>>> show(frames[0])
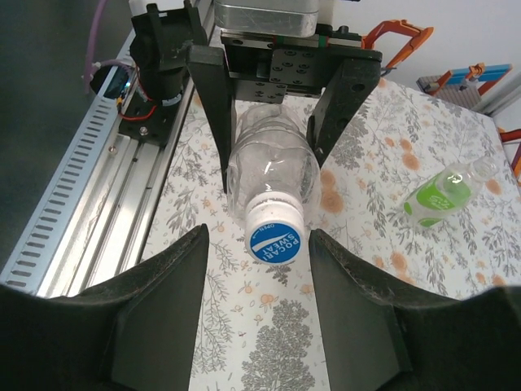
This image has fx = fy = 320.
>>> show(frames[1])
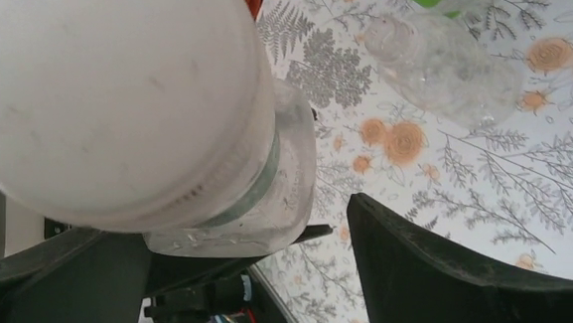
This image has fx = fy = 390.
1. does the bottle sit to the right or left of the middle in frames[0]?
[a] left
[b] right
[b] right
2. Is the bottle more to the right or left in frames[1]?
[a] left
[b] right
[b] right
